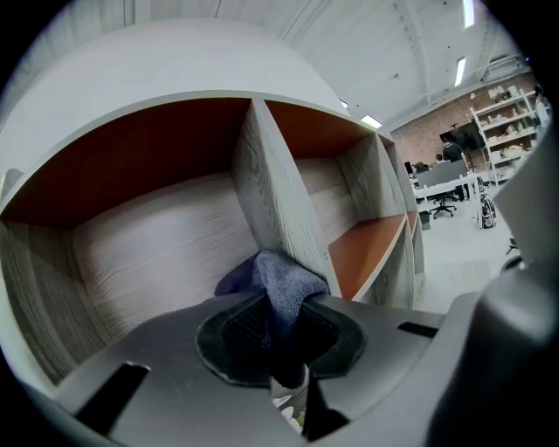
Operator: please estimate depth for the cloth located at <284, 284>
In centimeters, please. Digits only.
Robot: 8.2
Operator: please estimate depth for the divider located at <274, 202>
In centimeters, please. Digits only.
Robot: 11.4
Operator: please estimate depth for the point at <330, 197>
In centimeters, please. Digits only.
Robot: 29.8
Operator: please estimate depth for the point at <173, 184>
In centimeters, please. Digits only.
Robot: 15.6
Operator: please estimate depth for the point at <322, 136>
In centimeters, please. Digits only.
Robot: 19.6
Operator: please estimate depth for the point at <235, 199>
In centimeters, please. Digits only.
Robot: 20.0
